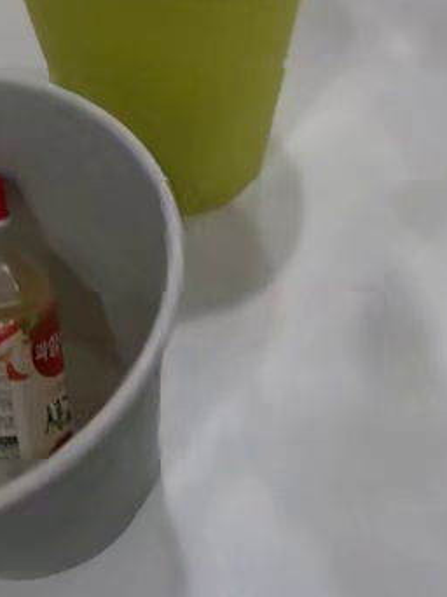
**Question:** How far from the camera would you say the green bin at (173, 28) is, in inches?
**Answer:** About 15.0 inches.

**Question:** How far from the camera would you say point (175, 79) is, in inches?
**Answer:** About 16.4 inches.

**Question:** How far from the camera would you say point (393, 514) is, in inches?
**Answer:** About 17.2 inches.

